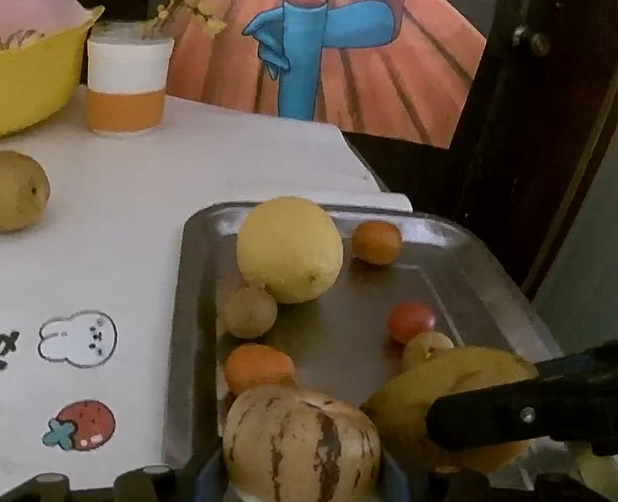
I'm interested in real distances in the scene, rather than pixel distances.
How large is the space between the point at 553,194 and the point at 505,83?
239mm

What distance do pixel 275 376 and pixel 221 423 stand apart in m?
0.030

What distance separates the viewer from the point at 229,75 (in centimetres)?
77.3

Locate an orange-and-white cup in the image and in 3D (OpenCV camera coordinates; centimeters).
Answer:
(127, 89), at (-16.3, -15.3, 40.8)

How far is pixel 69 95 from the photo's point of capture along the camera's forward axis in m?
0.428

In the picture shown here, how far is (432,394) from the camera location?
166 millimetres

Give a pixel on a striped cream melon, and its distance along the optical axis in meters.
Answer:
(301,456), 0.120 meters

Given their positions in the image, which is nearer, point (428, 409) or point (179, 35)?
point (428, 409)

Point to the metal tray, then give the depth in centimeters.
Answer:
[469, 269], 32.3 centimeters

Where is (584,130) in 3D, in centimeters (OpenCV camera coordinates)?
(47.9, -23.0, 74.4)

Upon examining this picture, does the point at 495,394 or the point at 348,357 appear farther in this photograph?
the point at 348,357

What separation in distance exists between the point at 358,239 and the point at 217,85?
0.577m

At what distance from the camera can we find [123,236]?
0.293 meters

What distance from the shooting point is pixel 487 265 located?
31.4 cm

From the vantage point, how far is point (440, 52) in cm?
82.3

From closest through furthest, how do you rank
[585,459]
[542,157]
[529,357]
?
[585,459]
[529,357]
[542,157]

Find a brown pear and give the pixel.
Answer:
(3, 192)

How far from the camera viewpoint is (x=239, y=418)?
133 millimetres

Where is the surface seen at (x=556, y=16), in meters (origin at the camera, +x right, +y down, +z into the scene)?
(0.472, -0.477, 0.783)

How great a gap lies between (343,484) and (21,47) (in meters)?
0.409

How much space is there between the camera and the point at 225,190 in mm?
373
